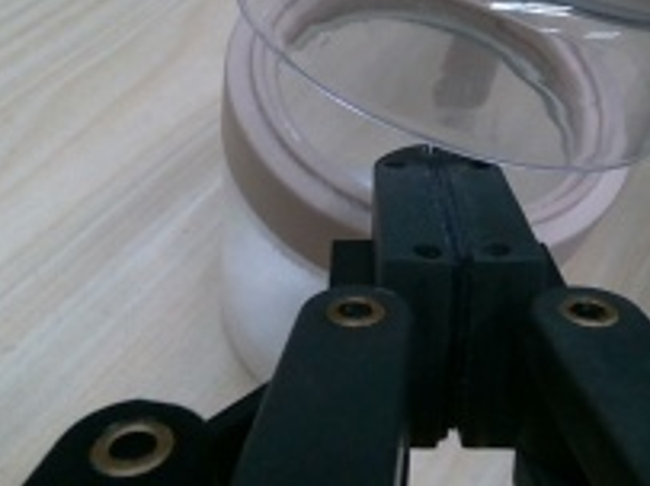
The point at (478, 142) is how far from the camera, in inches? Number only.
4.4

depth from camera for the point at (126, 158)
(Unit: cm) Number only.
22.7

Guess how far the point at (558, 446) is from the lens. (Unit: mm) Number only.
72

